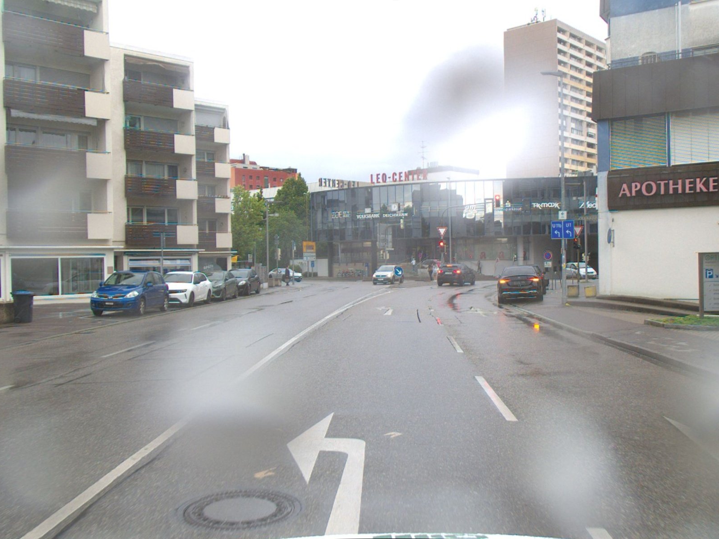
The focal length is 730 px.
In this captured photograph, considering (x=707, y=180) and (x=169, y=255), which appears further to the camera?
(x=169, y=255)

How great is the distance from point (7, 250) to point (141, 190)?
43.0ft

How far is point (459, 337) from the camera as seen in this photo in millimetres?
15748

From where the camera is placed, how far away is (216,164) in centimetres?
6001

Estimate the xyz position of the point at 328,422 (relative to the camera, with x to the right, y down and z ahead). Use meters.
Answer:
(-0.30, 1.43, 7.12)

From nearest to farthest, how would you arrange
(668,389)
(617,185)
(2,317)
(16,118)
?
1. (668,389)
2. (2,317)
3. (617,185)
4. (16,118)

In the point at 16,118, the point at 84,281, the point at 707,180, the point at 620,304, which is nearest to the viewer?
the point at 620,304

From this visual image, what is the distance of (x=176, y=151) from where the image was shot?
46.7 meters

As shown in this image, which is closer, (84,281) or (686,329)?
(686,329)

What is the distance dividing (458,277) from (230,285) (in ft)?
55.1

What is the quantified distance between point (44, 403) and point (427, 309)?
58.6ft

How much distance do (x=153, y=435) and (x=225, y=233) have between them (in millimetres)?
54946

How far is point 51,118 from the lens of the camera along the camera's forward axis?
1332 inches

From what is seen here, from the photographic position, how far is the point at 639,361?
39.0 ft

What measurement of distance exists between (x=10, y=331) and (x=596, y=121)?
23.3 metres

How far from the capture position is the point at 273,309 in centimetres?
2714

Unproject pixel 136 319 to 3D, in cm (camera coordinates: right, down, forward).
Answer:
(-737, 156, 2441)

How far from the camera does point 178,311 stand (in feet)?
94.1

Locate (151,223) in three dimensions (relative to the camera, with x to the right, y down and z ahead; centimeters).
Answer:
(-1471, -313, 5219)

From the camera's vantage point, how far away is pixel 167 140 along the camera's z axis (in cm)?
4629

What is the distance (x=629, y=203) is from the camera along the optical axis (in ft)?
95.7

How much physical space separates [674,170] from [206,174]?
132 feet
